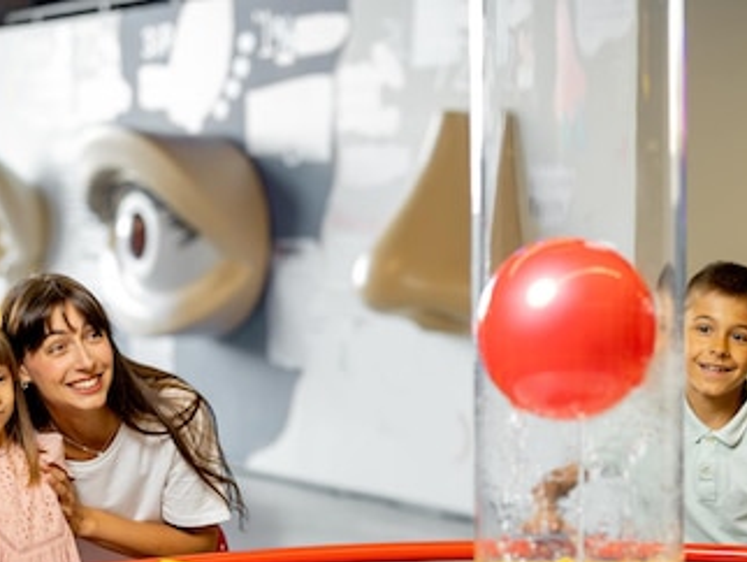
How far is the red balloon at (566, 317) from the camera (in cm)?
193.2
